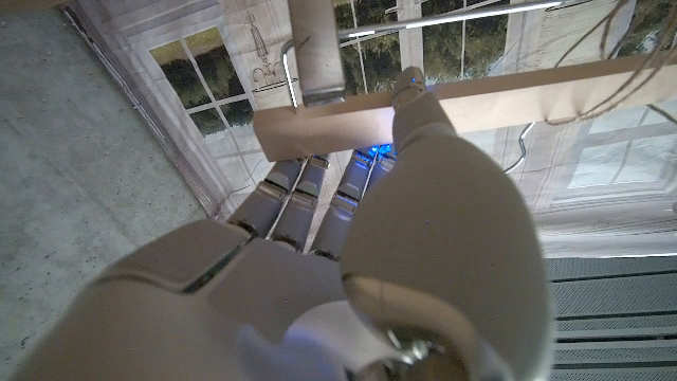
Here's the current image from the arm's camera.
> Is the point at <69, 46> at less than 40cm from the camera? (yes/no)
no
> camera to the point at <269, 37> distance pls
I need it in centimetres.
46.4cm from the camera.
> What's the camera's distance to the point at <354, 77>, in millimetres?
Its depth is about 492mm.
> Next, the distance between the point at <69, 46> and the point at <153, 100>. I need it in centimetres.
That's roughly 16.8cm.
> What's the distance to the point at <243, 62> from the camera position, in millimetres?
494mm, roughly.
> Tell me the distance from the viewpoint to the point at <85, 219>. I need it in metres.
About 0.494m.
